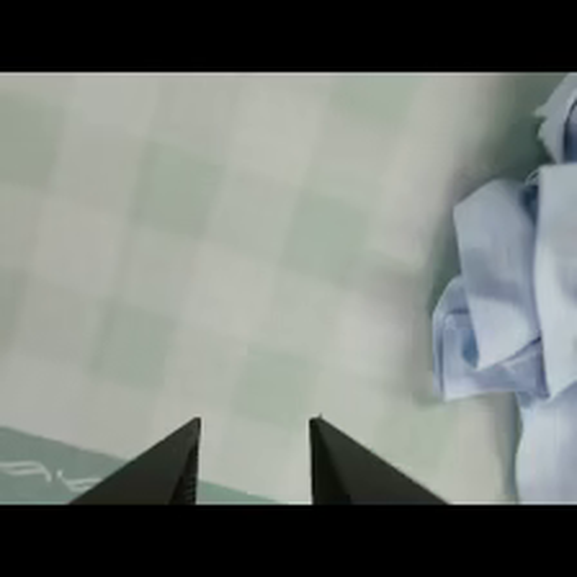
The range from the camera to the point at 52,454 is 32.1 cm.
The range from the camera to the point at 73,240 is 30.3 cm.
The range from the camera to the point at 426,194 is 30.6 cm.
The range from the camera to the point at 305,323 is 31.4 cm.
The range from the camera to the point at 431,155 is 30.1 cm.
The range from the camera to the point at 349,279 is 31.2 cm.
